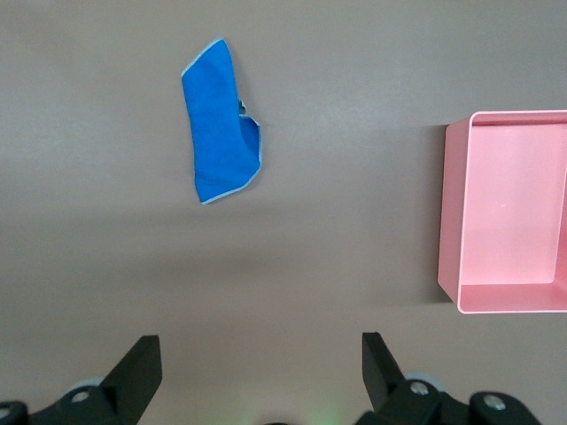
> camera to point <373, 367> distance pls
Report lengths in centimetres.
I'd say 13.0 cm.
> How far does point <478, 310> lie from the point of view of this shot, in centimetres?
The depth is 56.1 cm.
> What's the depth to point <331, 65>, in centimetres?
I'd say 59.4 cm.
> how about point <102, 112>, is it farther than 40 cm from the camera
yes
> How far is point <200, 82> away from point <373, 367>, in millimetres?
About 573 mm, straight-line.
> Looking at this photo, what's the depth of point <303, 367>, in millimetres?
The depth is 693 mm.
